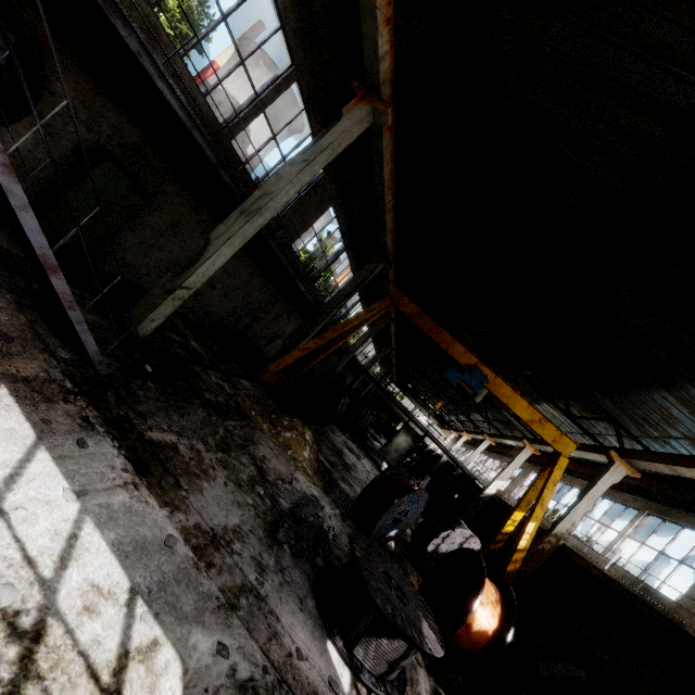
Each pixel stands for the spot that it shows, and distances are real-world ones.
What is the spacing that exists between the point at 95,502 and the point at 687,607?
51.1 feet

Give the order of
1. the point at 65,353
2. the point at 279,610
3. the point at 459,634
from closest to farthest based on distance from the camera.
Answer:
the point at 279,610
the point at 65,353
the point at 459,634

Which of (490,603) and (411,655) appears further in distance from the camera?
(490,603)

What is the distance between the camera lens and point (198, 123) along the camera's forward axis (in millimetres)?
5941

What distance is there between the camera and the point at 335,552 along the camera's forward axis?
726 centimetres

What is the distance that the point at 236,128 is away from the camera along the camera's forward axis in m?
9.32

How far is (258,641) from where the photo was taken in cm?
390

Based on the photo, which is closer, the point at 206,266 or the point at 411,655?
the point at 411,655

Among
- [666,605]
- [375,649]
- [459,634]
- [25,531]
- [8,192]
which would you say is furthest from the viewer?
[666,605]

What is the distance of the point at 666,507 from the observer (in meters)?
13.8

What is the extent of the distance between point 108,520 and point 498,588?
25.7 feet

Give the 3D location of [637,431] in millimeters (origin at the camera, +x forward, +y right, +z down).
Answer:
(14195, 11866, 3438)

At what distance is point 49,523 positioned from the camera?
3.08m

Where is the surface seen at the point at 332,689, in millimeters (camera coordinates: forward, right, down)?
(4191, -177, 4119)

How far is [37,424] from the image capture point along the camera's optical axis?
12.6 ft

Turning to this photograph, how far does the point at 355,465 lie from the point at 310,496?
842 centimetres

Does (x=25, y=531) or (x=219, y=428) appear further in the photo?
(x=219, y=428)

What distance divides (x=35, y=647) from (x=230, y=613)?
197 cm

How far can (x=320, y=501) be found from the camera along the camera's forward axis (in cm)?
902

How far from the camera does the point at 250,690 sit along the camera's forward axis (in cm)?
336

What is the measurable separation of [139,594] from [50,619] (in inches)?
30.9

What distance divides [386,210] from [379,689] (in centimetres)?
1214

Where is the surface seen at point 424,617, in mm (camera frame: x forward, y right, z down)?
(5742, 1265, 4459)
